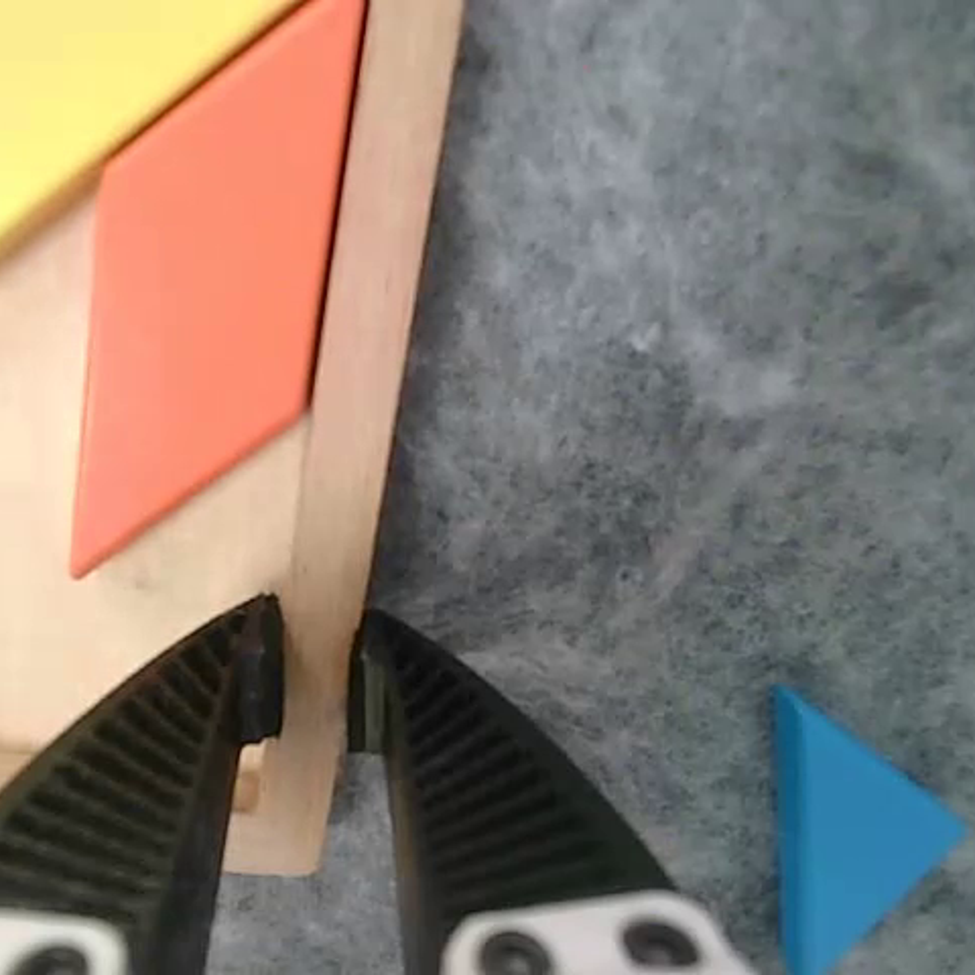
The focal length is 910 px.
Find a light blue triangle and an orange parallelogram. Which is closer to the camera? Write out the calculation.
Light blue triangle: at (848, 833), depth: about 13.1 cm
Orange parallelogram: at (208, 336), depth: about 10.7 cm
Comparison: 10.7 < 13.1
Closer: orange parallelogram
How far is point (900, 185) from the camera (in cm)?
11.3
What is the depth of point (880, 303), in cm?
11.6
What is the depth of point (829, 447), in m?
0.121
